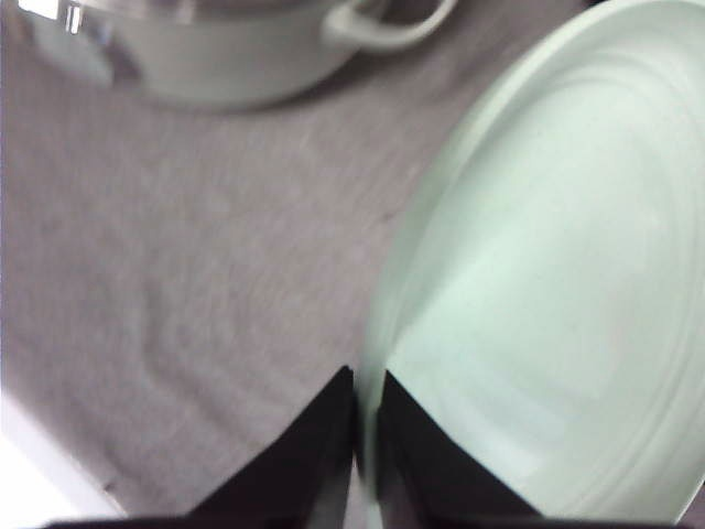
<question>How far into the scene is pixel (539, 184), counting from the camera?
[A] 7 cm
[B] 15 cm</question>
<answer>B</answer>
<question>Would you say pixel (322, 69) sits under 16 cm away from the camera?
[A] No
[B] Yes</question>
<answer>A</answer>
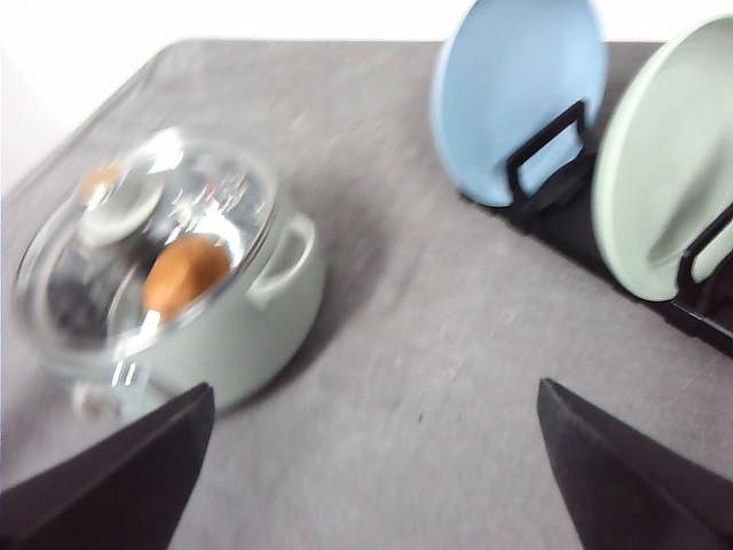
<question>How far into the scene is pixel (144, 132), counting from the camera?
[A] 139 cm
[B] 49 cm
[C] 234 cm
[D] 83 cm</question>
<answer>D</answer>
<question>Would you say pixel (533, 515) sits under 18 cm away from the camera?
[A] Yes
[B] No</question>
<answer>B</answer>
